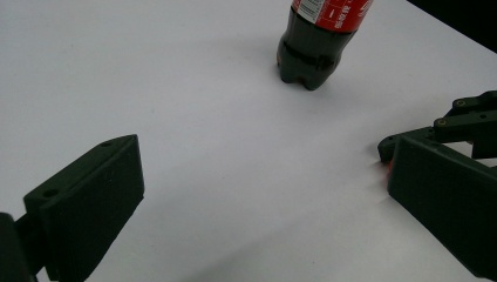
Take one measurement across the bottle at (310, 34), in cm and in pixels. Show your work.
Physical size ≈ 5.4 cm
Endpoints: (286, 27), (345, 46)
Size in pixels = √((345 − 286)² + (46 − 27)²) = 62 px
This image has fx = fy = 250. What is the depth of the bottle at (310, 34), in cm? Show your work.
Distance from the camera = focal length × physical size / size in pixels = 250 × 5.4 / 62 = 21.8 cm
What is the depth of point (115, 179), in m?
0.076
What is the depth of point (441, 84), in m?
0.322
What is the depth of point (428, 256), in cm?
16.6
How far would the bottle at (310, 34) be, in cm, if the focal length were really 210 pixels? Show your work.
Distance from the camera = focal length × physical size / size in pixels = 210 × 5.4 / 62 = 18.3 cm
